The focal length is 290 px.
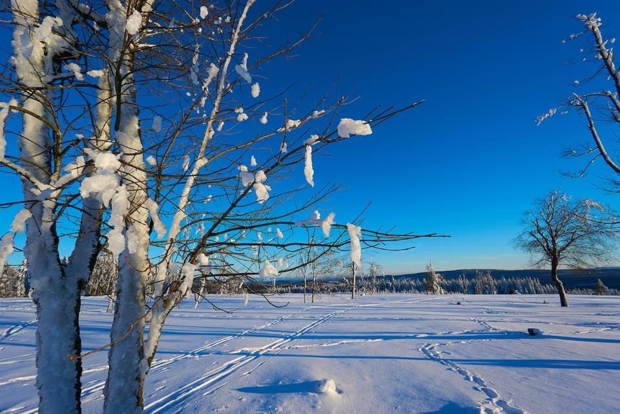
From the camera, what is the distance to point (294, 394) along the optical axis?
14.5 feet

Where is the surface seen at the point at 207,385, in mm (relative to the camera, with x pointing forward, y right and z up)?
(5023, -1785, -3114)

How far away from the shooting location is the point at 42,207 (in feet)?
5.41

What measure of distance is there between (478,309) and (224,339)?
14577 mm

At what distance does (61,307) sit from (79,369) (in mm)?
416

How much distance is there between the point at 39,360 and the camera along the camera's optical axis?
1565 millimetres

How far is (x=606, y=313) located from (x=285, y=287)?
19.3 meters

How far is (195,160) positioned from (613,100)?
807 centimetres

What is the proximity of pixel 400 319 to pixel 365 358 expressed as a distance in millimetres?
7065

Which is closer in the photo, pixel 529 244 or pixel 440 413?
pixel 440 413

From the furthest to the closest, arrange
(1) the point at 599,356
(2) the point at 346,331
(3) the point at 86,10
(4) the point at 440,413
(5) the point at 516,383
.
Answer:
(2) the point at 346,331
(1) the point at 599,356
(5) the point at 516,383
(4) the point at 440,413
(3) the point at 86,10

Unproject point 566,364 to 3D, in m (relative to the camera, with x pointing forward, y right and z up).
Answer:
(5.44, 4.85, -2.97)

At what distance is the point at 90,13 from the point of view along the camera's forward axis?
6.20 feet

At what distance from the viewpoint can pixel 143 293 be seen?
5.47ft

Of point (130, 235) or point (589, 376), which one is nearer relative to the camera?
point (130, 235)

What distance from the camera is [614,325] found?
1011 centimetres

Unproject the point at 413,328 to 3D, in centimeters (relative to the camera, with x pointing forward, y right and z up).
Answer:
(984, 354, -416)

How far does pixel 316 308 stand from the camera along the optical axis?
1978cm

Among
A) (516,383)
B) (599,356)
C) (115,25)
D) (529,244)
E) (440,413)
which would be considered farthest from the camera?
(529,244)

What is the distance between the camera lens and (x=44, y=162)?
1.70 metres

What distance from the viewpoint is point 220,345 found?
822 cm

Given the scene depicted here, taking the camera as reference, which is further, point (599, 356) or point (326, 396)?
point (599, 356)

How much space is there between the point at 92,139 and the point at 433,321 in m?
12.7
